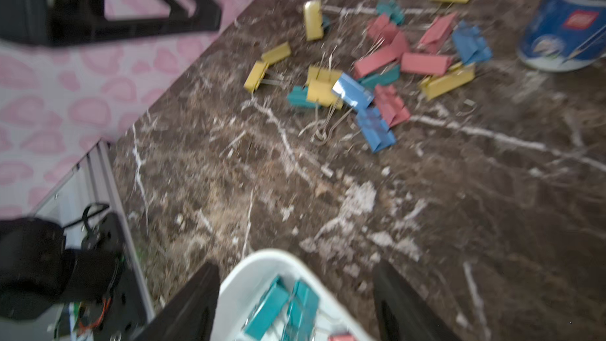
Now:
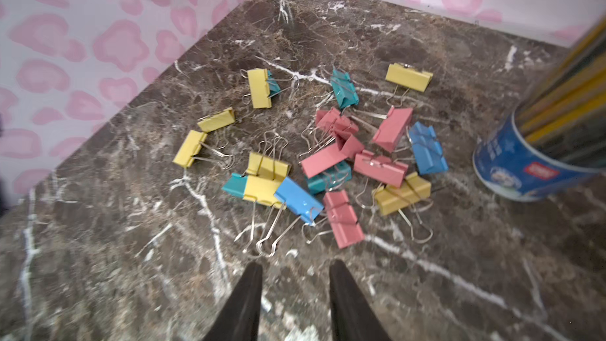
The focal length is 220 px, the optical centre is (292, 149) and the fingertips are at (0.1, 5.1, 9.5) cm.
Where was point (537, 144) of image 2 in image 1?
out of view
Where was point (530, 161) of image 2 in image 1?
[569, 12]
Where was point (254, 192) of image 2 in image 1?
[314, 93]
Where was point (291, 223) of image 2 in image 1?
[346, 113]
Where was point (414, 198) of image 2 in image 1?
[459, 80]
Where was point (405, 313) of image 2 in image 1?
[450, 164]
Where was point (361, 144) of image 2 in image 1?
[408, 47]
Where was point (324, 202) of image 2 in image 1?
[375, 93]
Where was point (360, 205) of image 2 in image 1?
[407, 94]
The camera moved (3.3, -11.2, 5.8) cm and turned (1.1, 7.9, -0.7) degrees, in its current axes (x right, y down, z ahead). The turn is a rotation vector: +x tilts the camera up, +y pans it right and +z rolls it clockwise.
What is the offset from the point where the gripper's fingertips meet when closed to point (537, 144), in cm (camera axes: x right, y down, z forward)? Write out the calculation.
Match in image 1: out of view, so can't triangulate
Depth by eye ≈ 15.6 cm
Right of the camera = (x - centre x) * depth / focal length = (537 - 292) * 15.6 / 220 = 17.4 cm
Down from the camera = (y - centre y) * depth / focal length = (144 - 149) * 15.6 / 220 = -0.4 cm
Offset = (right, down, depth) - fingertips = (17.4, -0.4, 15.6) - (0.1, 5.1, 9.5) = (17.3, -5.5, 6.1) cm
Would closing now pinch that exact spot? no
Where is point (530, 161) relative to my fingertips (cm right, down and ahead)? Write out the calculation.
Match in image 1: (569, 12)
Lens distortion: small, but non-square pixels can throw off triangulation
Depth by eye ≈ 16.6 cm
Right of the camera = (x - centre x) * depth / focal length = (530 - 292) * 16.6 / 220 = 18.0 cm
Down from the camera = (y - centre y) * depth / focal length = (161 - 149) * 16.6 / 220 = 0.9 cm
Offset = (right, down, depth) - fingertips = (18.0, 0.9, 16.6) - (0.1, 5.1, 9.5) = (17.9, -4.2, 7.1) cm
Would closing now pinch that exact spot? no
